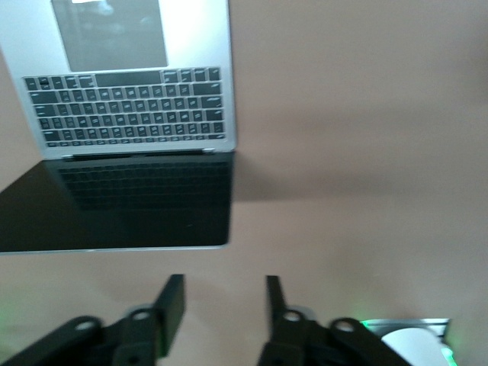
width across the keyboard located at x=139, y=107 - 0.101 meters
